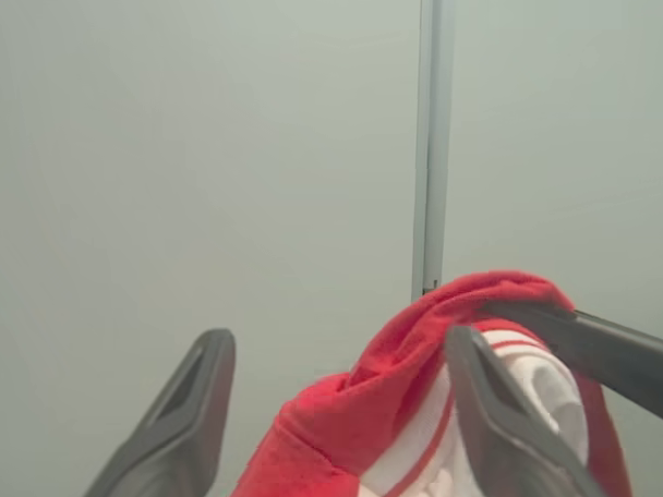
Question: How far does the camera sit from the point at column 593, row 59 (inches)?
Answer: Depth: 42.9 in.

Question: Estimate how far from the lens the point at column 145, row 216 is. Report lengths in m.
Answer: Around 0.665 m.

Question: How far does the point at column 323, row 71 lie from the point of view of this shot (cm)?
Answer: I'd say 78.6 cm.

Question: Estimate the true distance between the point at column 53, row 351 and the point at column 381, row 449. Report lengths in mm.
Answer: approx 565 mm

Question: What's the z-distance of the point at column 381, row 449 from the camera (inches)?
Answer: Looks like 6.4 in.

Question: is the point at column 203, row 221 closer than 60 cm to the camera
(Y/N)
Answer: N

